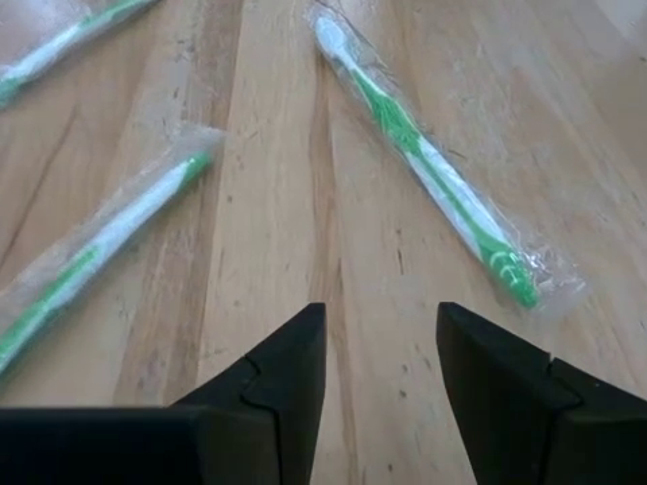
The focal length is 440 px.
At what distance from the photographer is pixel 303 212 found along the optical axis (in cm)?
17.6

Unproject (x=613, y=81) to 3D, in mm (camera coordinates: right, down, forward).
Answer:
(162, -90, 235)

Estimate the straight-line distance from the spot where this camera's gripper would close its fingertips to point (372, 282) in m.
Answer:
0.050

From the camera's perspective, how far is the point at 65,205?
176 millimetres

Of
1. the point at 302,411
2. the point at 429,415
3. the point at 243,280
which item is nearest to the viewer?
the point at 302,411

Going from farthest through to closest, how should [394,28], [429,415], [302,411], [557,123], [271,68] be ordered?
1. [394,28]
2. [271,68]
3. [557,123]
4. [429,415]
5. [302,411]

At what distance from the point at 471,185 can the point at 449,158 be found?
18 millimetres

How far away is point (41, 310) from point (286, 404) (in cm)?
11.7

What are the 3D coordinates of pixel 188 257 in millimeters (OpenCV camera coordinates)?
(-50, 6, 163)

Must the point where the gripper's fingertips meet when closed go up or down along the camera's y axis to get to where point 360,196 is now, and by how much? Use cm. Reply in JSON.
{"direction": "up", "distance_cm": 3.8}

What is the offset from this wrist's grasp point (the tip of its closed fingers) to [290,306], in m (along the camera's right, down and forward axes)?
(-0.026, 0.003, 0.043)

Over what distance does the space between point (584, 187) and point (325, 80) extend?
0.446 ft

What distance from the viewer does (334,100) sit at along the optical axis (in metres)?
0.219

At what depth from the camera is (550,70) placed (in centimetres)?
24.0

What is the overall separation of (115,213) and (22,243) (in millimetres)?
35

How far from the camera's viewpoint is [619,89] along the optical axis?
0.231 meters

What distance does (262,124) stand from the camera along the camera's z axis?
20.7 cm

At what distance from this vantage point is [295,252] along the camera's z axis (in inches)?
6.49

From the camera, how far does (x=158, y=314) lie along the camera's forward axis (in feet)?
0.490

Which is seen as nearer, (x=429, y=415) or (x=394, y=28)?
(x=429, y=415)

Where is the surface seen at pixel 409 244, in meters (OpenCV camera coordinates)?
(0.033, 0.001, 0.168)

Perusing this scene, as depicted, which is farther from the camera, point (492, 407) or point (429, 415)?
point (429, 415)

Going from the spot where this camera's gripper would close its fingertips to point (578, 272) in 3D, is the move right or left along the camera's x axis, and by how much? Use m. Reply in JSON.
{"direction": "right", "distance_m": 0.083}

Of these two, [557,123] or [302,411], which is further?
[557,123]

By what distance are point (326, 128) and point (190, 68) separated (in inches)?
3.35

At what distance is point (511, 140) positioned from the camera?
205 millimetres

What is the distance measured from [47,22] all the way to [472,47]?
0.805ft
